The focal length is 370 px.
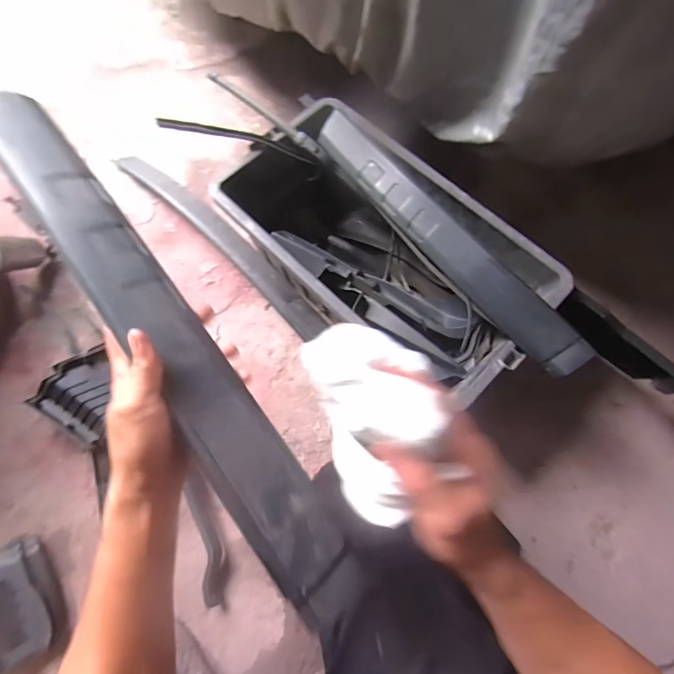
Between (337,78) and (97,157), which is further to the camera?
(337,78)

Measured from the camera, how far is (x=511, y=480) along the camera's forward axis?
0.719 meters

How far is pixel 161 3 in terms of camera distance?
113.2 cm

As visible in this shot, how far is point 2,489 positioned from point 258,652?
58.4 centimetres

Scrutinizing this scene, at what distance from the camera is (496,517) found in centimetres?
71.1

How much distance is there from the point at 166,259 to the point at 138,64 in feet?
2.122

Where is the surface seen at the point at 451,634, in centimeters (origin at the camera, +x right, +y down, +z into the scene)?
(12.2, 31.6, 39.6)

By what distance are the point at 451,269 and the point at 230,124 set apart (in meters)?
0.791

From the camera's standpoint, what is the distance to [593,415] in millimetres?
750

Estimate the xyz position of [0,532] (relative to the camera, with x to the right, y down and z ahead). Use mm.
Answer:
(-644, 373, 713)

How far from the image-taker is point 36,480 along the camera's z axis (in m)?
0.739

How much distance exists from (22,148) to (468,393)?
1.978 ft

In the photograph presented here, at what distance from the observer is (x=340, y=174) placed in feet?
2.300

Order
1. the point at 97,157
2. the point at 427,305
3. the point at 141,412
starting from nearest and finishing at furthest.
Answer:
the point at 141,412 < the point at 427,305 < the point at 97,157

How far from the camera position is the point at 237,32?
3.358 ft

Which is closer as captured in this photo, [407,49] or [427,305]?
[407,49]

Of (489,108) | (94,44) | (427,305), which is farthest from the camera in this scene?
(94,44)

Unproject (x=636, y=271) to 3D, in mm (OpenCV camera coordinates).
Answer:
(858, -189, 1063)

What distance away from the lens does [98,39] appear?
1099mm

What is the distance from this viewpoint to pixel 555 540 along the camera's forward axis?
69.8 cm

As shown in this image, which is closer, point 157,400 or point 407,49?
point 157,400

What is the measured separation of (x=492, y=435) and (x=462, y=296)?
29.7cm

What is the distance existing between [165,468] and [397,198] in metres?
0.544
